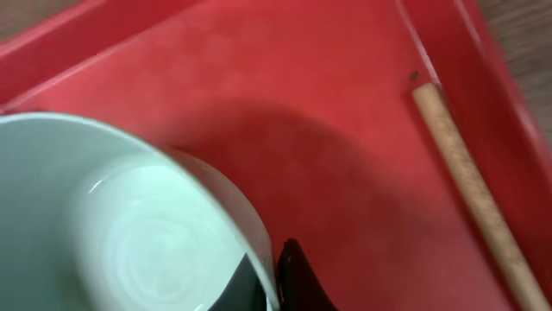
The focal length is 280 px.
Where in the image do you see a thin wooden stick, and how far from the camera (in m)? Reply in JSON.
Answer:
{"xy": [470, 194], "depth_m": 0.103}

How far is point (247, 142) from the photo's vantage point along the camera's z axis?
0.120m

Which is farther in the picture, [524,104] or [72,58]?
[72,58]

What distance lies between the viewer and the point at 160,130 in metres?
0.126

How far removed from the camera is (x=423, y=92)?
10.5 cm

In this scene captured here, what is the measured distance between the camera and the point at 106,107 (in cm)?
12.9

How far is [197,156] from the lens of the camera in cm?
12.3

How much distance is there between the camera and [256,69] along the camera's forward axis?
120 mm

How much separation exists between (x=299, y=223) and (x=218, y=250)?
0.035m

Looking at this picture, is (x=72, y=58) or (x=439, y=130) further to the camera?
(x=72, y=58)

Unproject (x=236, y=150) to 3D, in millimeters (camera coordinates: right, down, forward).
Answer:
(-17, -2, 121)

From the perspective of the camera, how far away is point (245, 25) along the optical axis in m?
0.121

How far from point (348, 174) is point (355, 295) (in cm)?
4.9

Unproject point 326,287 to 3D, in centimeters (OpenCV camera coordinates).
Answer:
(2.1, 5.4, 11.5)

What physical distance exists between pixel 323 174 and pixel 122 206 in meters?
0.083

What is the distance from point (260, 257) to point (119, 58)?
11.3cm

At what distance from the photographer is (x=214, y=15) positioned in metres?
0.123
